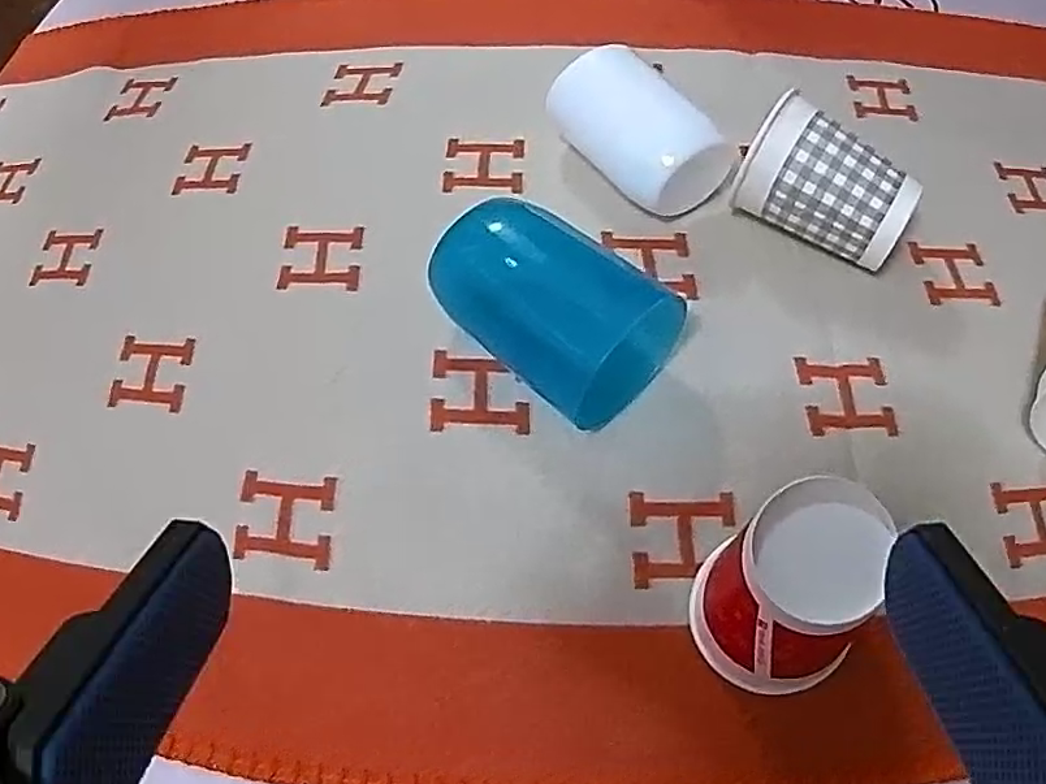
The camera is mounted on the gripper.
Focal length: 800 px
> Next: overall length of the blue plastic cup located at (576, 320).
Approx. 11.1 centimeters
> How wide must the gripper open to fit around the white cup located at (619, 115)?
Approx. 5.8 centimeters
> please estimate depth for the grey checked paper cup located at (822, 185)
Approx. 36.4 centimeters
> Can I get the width of the blue plastic cup located at (576, 320)?
Approx. 6.4 centimeters
> From the image, estimate how long the white cup located at (619, 115) really is.
Approx. 10.1 centimeters
